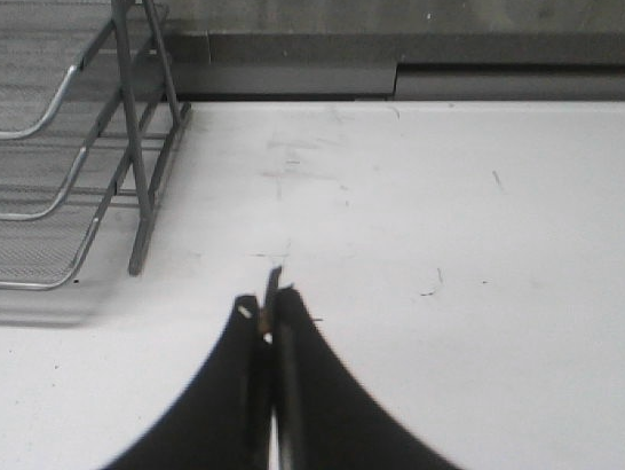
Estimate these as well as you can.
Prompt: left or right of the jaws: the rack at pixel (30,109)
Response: Easy: left.

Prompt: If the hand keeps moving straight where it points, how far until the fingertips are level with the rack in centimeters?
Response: 28.3 centimetres or so.

